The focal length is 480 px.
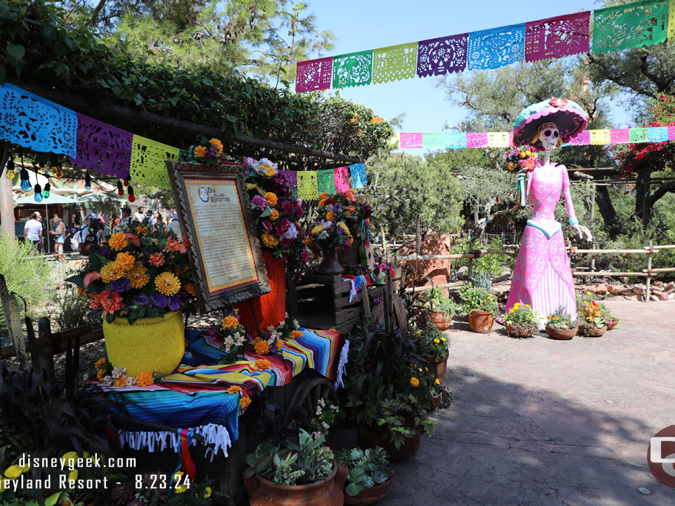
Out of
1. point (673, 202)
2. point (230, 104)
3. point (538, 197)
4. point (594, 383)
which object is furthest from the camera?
point (673, 202)

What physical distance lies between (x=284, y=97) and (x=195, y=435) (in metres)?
2.97

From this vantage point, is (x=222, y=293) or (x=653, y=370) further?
(x=653, y=370)

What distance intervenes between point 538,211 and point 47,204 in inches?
606

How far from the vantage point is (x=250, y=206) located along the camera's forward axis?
3.08 meters

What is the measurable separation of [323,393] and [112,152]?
2061 millimetres

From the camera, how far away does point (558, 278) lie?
683 centimetres

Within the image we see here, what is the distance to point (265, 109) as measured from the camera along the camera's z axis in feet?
12.8

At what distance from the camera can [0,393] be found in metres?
2.03

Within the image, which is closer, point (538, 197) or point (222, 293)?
point (222, 293)

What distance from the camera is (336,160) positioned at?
556 centimetres

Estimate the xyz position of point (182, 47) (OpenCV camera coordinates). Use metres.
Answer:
(-2.65, -3.52, 8.16)

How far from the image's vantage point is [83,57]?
248cm

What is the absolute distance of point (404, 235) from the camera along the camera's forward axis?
30.5ft

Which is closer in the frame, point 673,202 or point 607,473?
point 607,473

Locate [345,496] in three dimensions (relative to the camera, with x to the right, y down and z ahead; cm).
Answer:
(5, 142, 277)

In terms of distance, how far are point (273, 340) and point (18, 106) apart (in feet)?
6.00

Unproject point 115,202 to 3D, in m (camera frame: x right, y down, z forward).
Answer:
(-5.45, -1.23, 11.69)

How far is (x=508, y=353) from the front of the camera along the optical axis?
19.5 ft

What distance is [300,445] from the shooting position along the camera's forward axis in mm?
2476

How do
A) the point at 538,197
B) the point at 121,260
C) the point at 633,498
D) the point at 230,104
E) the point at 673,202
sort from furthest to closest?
the point at 673,202 → the point at 538,197 → the point at 230,104 → the point at 633,498 → the point at 121,260

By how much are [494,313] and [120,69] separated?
6208mm

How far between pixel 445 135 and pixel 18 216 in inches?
732
